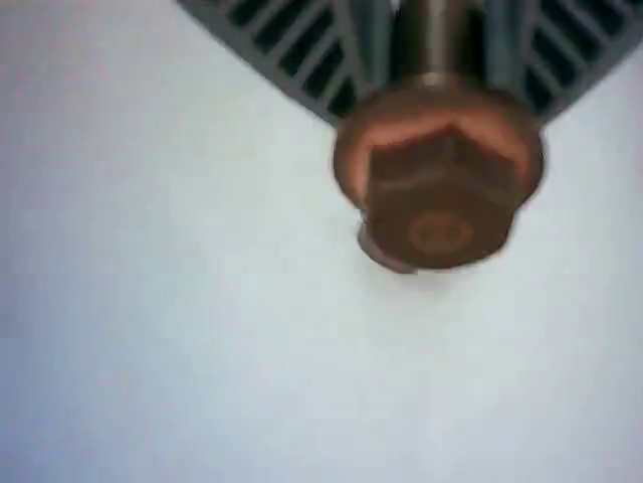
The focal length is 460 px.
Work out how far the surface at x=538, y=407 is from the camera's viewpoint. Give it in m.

0.244

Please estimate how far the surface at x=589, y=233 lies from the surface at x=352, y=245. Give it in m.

0.108

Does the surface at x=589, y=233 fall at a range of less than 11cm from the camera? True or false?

false

